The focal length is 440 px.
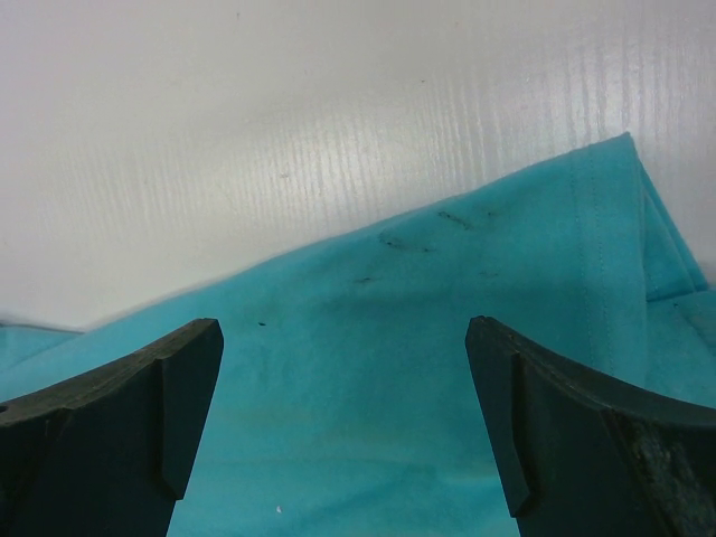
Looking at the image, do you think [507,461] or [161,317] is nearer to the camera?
[507,461]

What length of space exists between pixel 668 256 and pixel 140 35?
0.250 metres

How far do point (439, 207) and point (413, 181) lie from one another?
0.64 inches

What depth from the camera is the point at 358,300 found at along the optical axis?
0.651 ft

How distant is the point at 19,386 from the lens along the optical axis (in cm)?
27.1

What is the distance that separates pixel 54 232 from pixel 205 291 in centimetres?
10.9

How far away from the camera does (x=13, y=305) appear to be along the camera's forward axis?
0.899 feet

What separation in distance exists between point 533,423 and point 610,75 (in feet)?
0.424

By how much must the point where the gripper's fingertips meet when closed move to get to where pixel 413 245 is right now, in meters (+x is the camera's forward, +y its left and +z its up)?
(0.035, -0.028, 0.030)

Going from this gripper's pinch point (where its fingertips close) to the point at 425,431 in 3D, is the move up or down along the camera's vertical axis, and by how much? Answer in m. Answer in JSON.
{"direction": "down", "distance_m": 0.053}

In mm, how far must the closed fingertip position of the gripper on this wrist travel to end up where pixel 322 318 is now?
58

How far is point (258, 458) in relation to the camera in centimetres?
23.0

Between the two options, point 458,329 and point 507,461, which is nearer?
point 507,461

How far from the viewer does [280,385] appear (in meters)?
0.218

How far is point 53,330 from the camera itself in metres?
0.266

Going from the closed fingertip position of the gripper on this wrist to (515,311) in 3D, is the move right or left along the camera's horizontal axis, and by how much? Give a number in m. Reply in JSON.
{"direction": "right", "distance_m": 0.068}

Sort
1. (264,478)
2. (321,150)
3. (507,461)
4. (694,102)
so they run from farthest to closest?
(264,478)
(321,150)
(694,102)
(507,461)

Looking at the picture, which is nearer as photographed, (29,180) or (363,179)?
(363,179)

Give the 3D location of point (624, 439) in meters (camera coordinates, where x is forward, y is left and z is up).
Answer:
(0.063, -0.038, -0.024)

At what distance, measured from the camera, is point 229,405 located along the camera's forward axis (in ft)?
0.754

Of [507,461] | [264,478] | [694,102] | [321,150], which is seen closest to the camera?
[507,461]

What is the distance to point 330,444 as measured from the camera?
8.49 inches

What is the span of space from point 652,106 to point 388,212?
103mm

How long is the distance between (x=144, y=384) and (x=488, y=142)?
0.144 metres

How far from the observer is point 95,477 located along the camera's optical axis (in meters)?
0.079

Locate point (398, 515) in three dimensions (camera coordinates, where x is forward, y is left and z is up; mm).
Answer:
(209, -18, -117)

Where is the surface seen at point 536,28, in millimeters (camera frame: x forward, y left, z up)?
(159, -64, 89)
